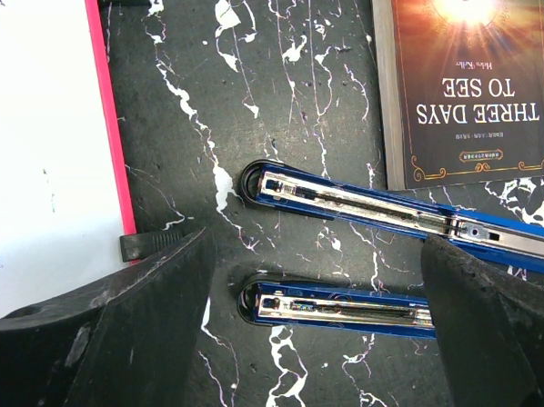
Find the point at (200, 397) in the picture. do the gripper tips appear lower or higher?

In the picture, the gripper tips appear higher than the point at (200, 397).

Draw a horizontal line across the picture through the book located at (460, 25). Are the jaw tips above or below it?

In the picture, the jaw tips are below the book located at (460, 25).

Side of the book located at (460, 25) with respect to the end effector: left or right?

The answer is right.

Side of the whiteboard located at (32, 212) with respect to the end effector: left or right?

The answer is left.

